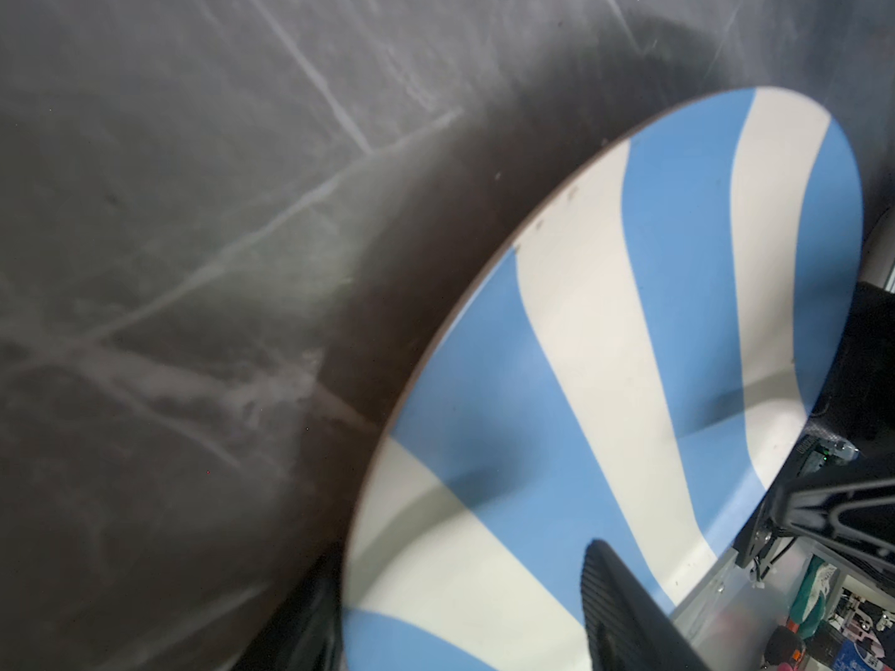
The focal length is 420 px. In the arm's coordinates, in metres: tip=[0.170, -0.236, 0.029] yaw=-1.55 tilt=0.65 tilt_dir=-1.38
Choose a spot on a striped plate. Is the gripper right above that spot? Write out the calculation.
Striped plate: at (610, 396)
Going straight down, the gripper lands at: (455, 547)
Offset right in the picture ≈ 0.049 m
Offset up in the picture ≈ 0.023 m
Picture right, in the arm's axes = (cos(yaw), sin(yaw)) = (cos(-1.55), sin(-1.55)) = (0.021, -1.000)
Picture up, in the arm's axes = (-sin(yaw), cos(yaw)) = (1.000, 0.021)
Move = offset right * picture right + offset up * picture up = 0.049 * (0.021, -1.000) + 0.023 * (1.000, 0.021) = (0.024, -0.049) m
Target = tip + move = (0.170, -0.236) + (0.024, -0.049) = (0.194, -0.285) m
Distance to move = sqrt(0.024^2 + (-0.049)^2) = 0.055 m
Lined up (within 0.02 m)? 0.055 >= 0.02, so no
